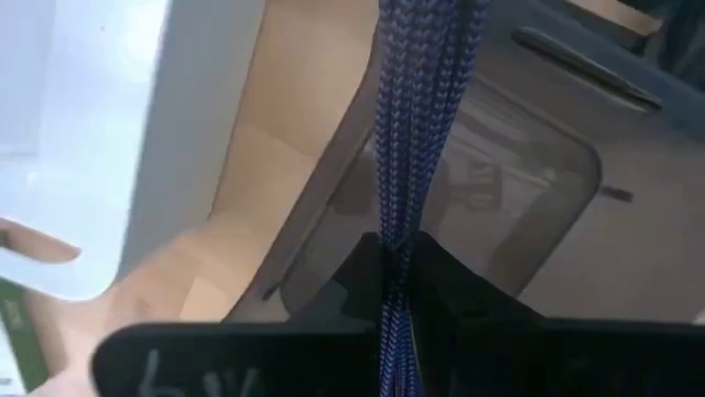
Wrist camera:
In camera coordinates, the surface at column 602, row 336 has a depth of 0.035 m.
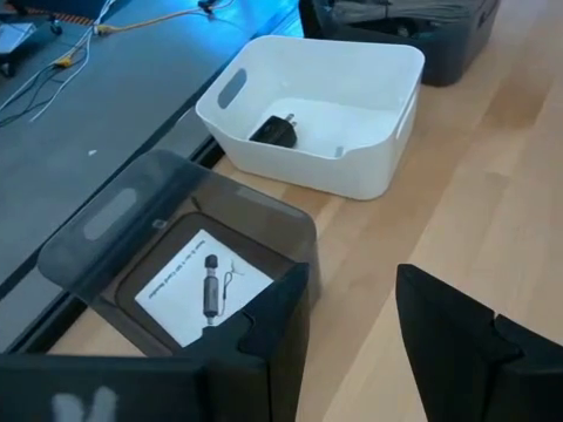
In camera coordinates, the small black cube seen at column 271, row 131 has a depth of 0.391 m.
